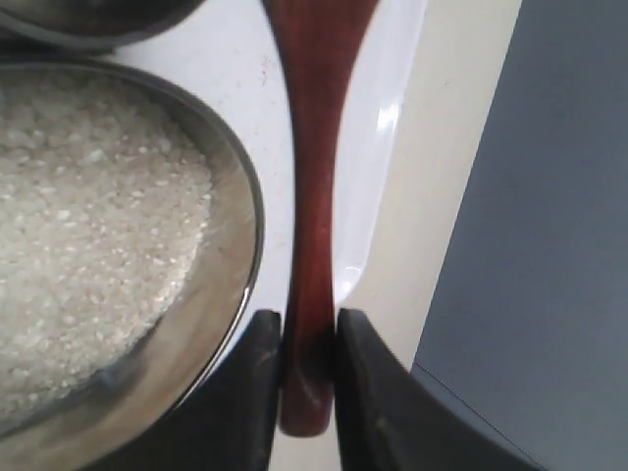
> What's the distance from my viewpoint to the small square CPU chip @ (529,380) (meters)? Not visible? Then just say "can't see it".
can't see it
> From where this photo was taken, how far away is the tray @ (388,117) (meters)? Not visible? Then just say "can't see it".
0.313m
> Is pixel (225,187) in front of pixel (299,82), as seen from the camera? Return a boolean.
false
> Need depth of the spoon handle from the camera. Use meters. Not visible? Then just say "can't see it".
0.096m
